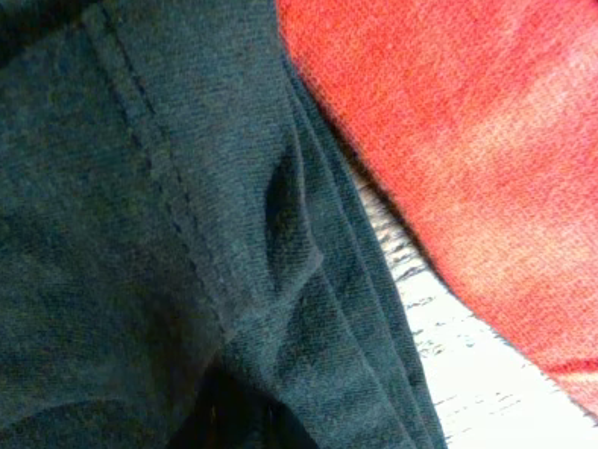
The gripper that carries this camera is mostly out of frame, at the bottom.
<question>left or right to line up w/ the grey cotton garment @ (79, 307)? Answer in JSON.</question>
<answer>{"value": "left"}</answer>
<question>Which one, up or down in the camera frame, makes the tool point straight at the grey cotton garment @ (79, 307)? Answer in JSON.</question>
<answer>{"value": "up"}</answer>
